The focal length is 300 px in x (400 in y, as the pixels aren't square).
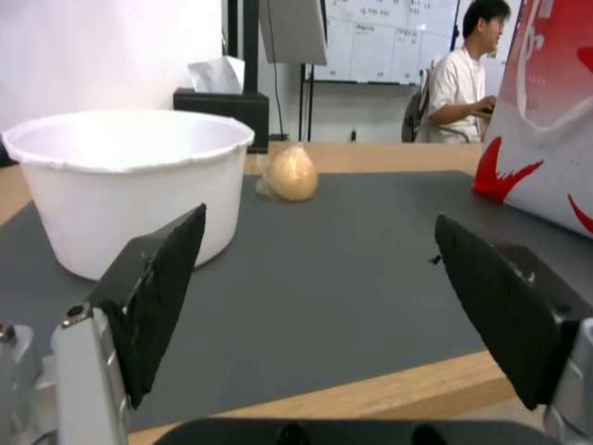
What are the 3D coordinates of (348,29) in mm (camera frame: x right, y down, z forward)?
(486, -1341, 2725)

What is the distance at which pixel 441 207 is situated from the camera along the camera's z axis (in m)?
0.49

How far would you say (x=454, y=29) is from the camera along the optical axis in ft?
9.78

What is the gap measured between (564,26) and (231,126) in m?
0.43

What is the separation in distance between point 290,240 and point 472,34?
7.099ft

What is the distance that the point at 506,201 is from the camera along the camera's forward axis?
0.51 m

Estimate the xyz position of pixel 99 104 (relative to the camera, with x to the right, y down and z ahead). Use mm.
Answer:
(-453, -208, 685)

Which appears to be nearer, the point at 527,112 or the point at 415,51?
the point at 527,112

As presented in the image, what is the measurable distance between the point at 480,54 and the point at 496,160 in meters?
1.85

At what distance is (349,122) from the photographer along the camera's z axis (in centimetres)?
316.3

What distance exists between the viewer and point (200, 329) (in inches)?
9.56

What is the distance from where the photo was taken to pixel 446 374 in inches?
8.88

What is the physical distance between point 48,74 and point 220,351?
0.71m

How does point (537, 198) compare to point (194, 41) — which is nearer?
point (537, 198)

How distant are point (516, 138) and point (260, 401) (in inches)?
19.64

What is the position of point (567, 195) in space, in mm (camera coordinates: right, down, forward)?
(388, -31, 419)

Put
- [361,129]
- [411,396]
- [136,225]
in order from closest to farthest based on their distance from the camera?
[411,396] → [136,225] → [361,129]

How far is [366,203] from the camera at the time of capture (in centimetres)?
48.4

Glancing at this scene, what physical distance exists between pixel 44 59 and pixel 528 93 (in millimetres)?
906

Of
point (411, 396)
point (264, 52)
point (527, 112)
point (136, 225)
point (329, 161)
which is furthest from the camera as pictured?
point (264, 52)

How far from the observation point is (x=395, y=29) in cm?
285.8

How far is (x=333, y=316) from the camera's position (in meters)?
0.27
